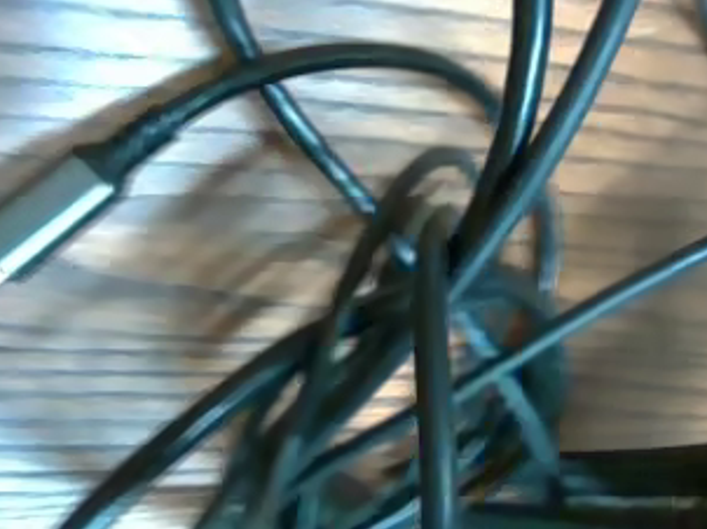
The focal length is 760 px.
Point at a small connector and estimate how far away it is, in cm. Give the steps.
Location: (50, 211)
Edges: (9, 200), (49, 255)
Span in the image = √((49 - 9)² + (255 - 200)²) = 68 px
Physical span ≈ 1.2 cm
Depth = focal length × physical span / span in the image = 760 × 1.2 / 68 = 13.4 cm
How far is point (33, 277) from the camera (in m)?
0.142
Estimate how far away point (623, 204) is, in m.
0.211
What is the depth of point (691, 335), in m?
0.244
